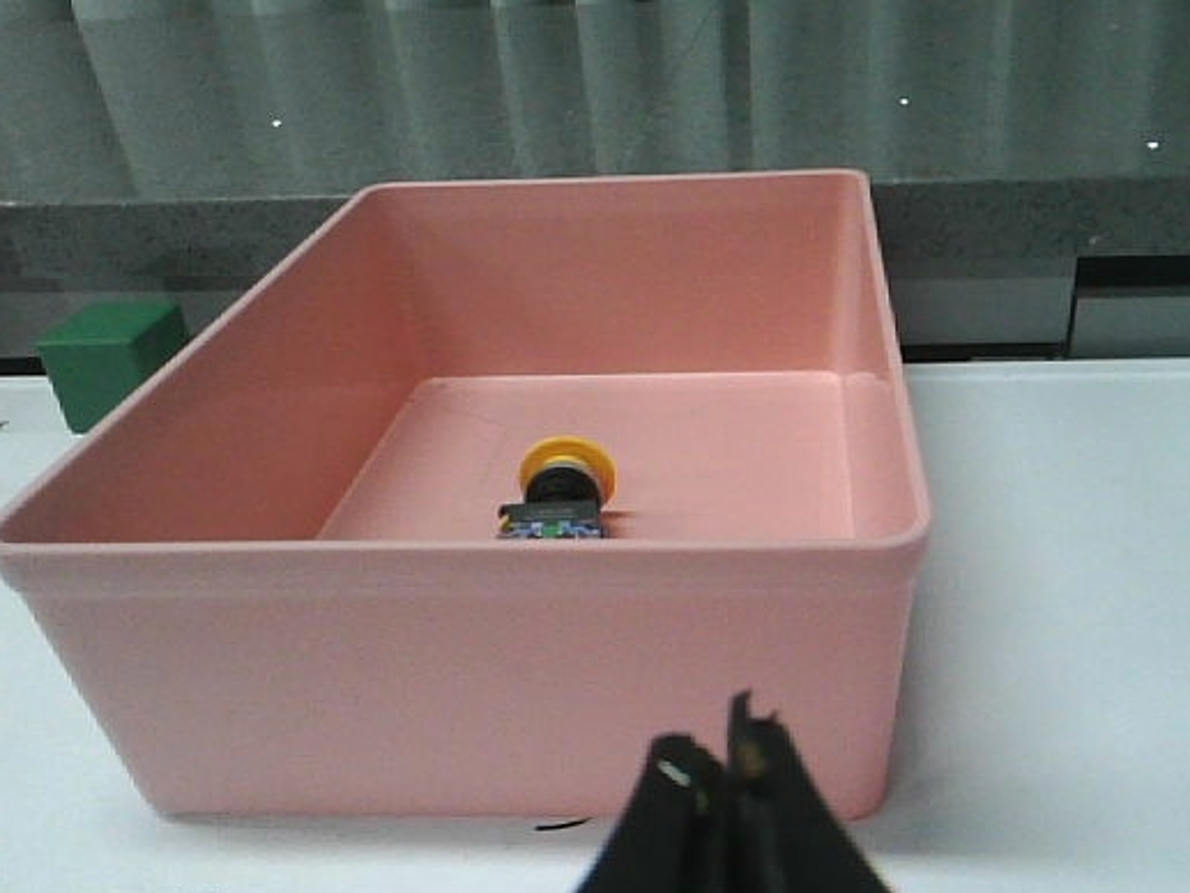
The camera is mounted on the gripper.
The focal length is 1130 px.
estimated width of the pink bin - 0.238 m.
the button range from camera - 0.429 m.
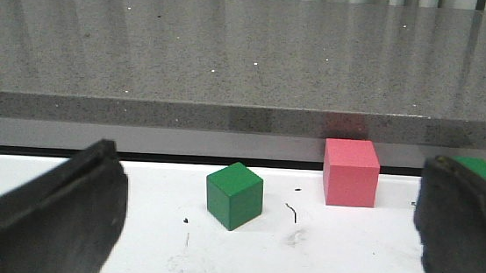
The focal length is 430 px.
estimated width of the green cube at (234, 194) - 0.076 m.
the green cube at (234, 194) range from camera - 0.469 m.
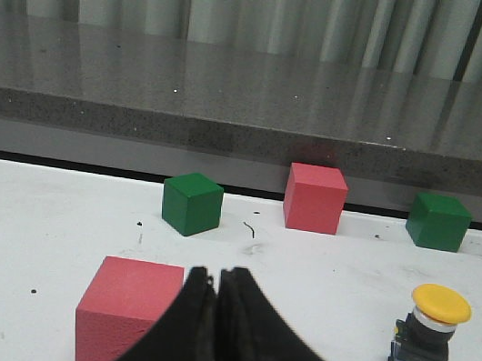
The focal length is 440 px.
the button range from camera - 0.310 m.
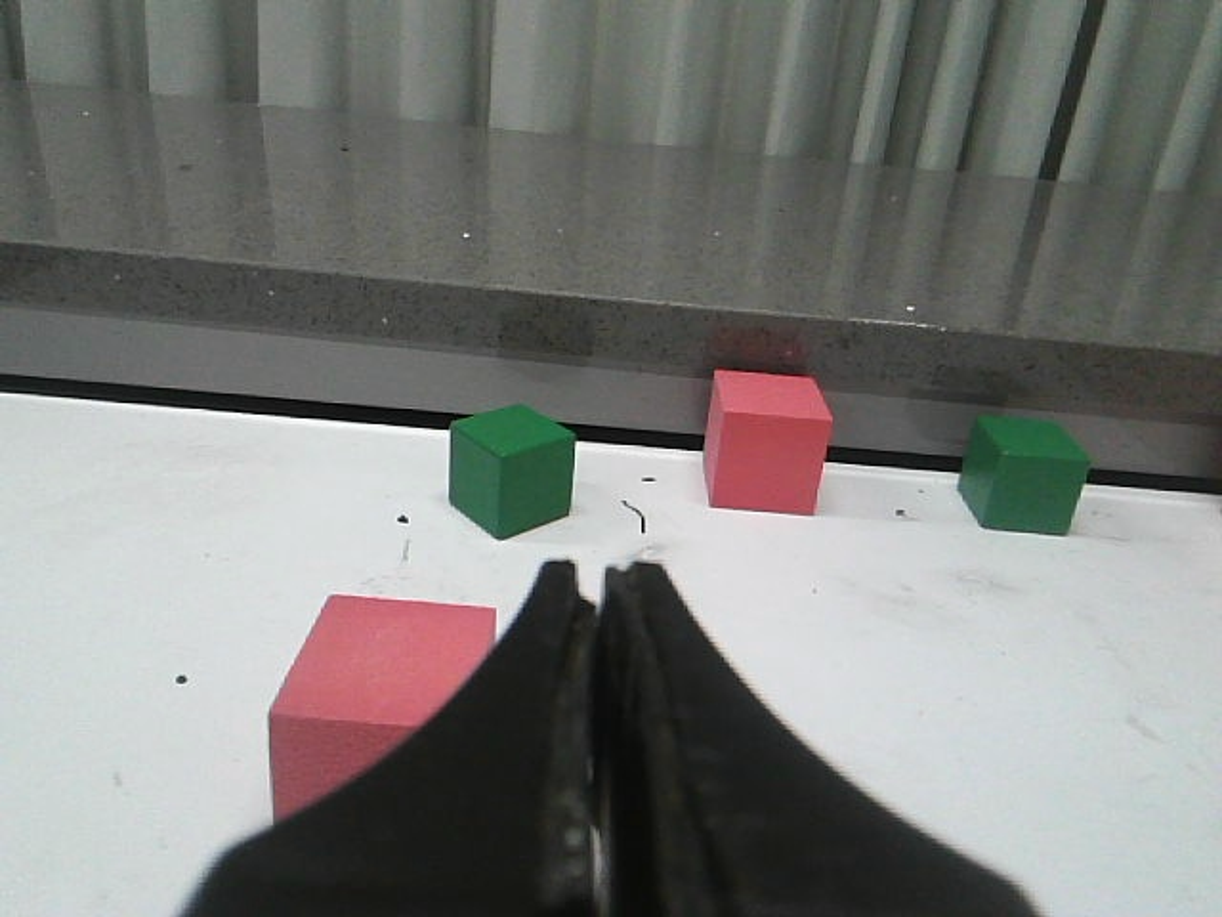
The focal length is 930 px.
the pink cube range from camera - 0.510 m.
